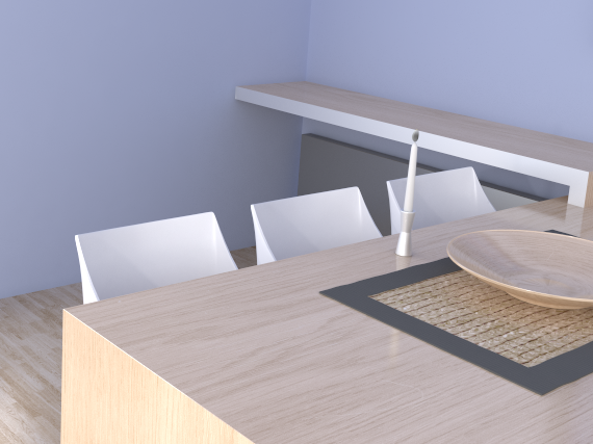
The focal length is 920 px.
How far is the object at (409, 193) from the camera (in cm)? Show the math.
Edge pixels: (414, 130), (402, 256)
True size ≈ 33.8 cm
Apparent size = √((414 - 402)² + (256 - 130)²) = 127 px
Depth = focal length × true size / apparent size = 920 × 33.8 / 127 = 244.9 cm
